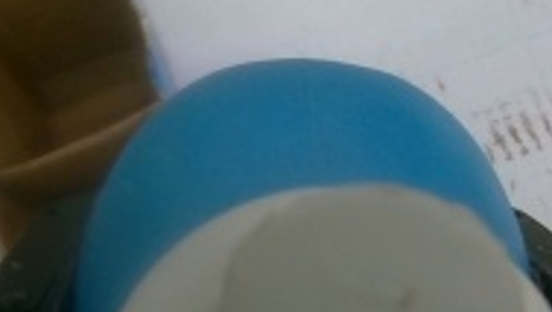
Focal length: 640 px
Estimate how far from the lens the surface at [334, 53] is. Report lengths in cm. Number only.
47.3
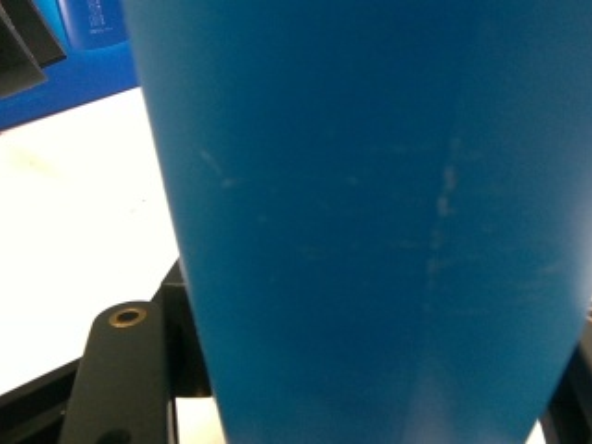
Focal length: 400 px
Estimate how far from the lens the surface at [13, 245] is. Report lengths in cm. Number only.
21.8
